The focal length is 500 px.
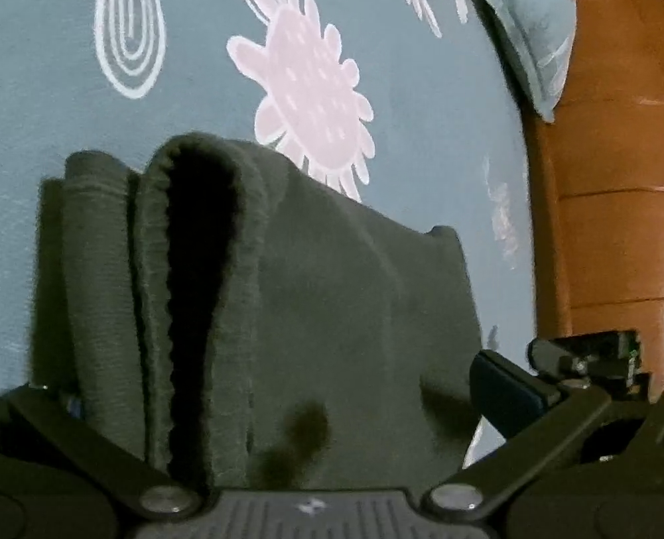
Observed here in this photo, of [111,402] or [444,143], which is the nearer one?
[111,402]

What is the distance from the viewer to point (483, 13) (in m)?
0.90

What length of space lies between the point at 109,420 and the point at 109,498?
4.2cm

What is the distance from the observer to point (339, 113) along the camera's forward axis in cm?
27.2

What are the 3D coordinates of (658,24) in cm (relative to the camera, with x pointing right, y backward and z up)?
(100.2, -111.8, 71.5)

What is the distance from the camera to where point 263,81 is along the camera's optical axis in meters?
0.21

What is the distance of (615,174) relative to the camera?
1022mm

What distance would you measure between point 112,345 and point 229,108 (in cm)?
11.6

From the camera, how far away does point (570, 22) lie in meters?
0.98

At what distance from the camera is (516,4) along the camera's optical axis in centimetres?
83.9

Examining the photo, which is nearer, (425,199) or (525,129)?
(425,199)

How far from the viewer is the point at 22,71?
0.347 feet

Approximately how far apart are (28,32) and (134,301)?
0.266 feet

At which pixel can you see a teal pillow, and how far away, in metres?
(536, 36), 0.909 metres

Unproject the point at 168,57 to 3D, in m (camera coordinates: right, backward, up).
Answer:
(-0.057, -0.156, 0.074)

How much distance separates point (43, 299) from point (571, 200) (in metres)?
1.14

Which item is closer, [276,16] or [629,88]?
[276,16]

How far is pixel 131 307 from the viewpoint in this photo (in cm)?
10.9
